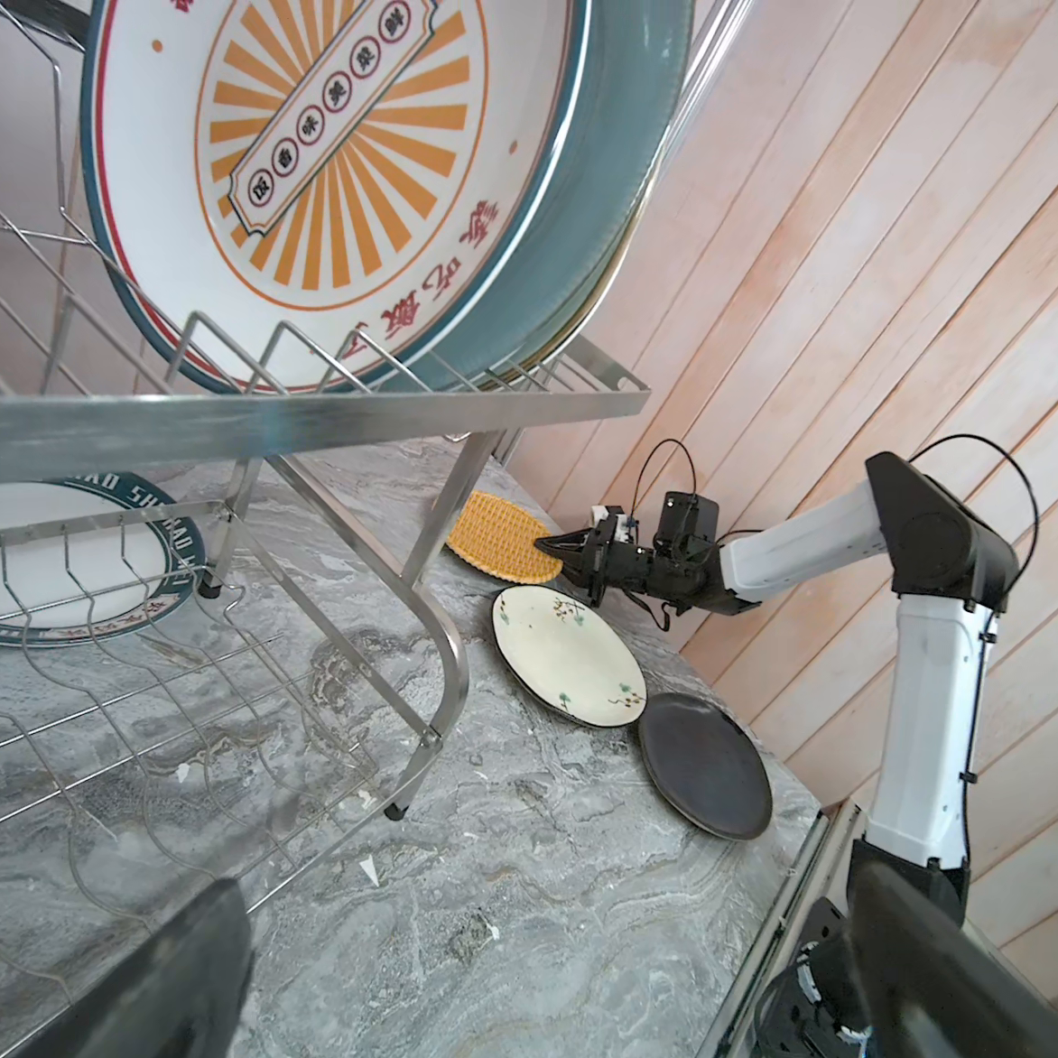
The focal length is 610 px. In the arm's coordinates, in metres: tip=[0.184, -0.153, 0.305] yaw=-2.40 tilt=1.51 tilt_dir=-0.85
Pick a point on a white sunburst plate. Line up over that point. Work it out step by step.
White sunburst plate: at (322, 148)
Going straight down, the gripper lands: below the image
Error right in the image ≈ -0.114 m
Error up in the image ≈ 0.195 m
Image right, in the arm's axes = (cos(yaw), sin(yaw)) = (cos(-2.40), sin(-2.40)) = (-0.737, -0.675)
Image up, in the arm's axes = (-sin(yaw), cos(yaw)) = (0.675, -0.737)
Move = error right × image right + error up × image up = -0.114 × (-0.737, -0.675) + 0.195 × (0.675, -0.737) = (0.216, -0.067) m
Goal = tip + move = (0.184, -0.153) + (0.216, -0.067) = (0.400, -0.220) m
Length of the move = √(0.216² + (-0.067)²) = 0.226 m
Lined up already (within 0.02 m)? 0.226 ≥ 0.02, so no
